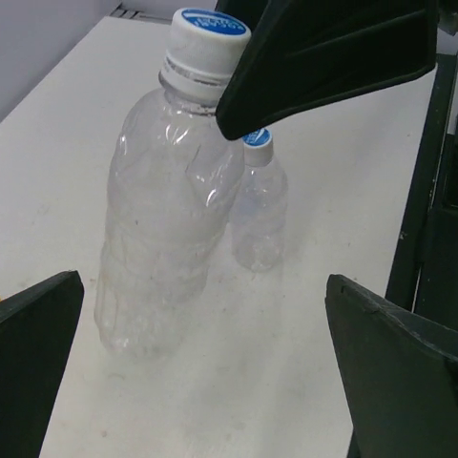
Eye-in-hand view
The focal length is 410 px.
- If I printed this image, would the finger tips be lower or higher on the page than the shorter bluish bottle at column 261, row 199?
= lower
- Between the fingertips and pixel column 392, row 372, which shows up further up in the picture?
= the fingertips
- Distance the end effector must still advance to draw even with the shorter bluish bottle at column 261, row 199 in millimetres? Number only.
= 199
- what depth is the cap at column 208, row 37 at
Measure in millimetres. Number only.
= 139
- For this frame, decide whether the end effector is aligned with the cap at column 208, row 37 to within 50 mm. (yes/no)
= no
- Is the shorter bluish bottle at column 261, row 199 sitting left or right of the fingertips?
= right
